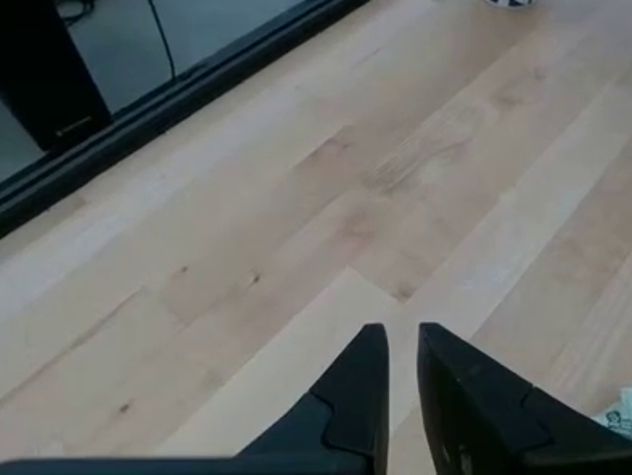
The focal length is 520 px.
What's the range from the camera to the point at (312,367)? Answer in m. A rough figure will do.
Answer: ~0.31 meters.
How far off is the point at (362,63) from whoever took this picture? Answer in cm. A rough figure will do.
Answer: ~49 centimeters.
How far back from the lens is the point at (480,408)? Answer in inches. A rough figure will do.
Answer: ~3 inches.
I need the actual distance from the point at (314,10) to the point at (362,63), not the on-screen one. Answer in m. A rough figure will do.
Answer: ~0.08 meters.
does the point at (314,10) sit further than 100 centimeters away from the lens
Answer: No.
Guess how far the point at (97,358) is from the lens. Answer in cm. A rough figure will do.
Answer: ~32 centimeters.
